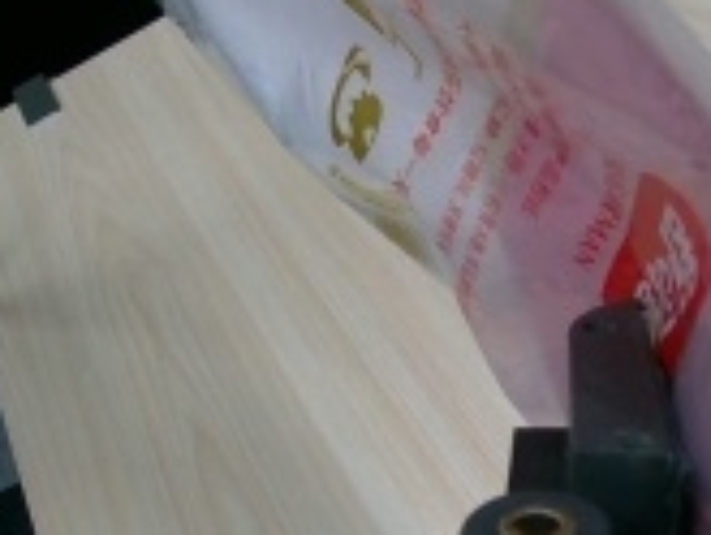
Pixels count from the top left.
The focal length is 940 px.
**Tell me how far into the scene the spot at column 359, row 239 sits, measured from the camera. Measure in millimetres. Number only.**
408

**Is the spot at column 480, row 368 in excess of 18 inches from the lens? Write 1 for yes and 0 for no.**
0

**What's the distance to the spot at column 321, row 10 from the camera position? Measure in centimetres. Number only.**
16.6

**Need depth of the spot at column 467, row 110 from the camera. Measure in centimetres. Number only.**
14.2

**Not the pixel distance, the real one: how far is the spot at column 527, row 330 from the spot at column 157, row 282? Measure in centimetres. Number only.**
32.3

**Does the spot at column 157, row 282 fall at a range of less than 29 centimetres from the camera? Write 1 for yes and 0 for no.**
0

